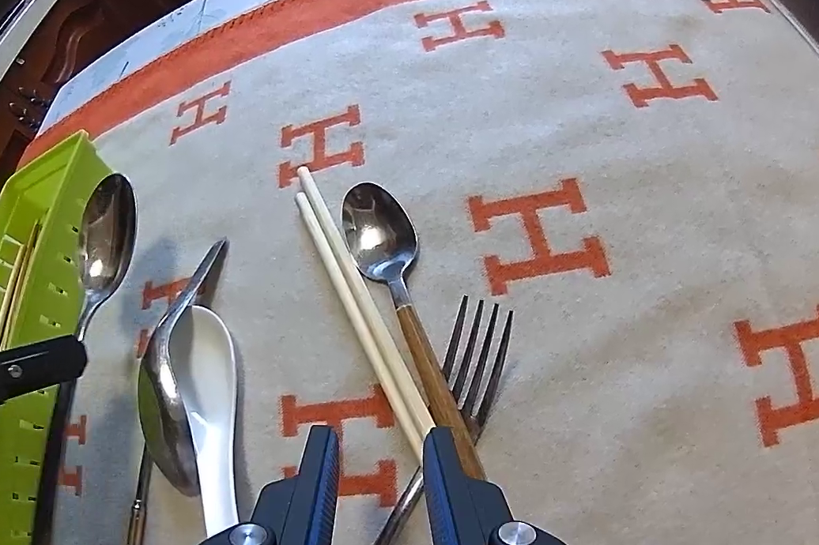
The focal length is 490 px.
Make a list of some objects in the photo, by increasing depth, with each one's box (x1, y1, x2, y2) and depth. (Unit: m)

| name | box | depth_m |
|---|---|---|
| white chopstick | [296, 168, 434, 463] | 0.160 |
| metal spoon | [138, 239, 228, 497] | 0.179 |
| metal spoon | [342, 182, 484, 479] | 0.190 |
| white spoon | [169, 306, 239, 536] | 0.203 |

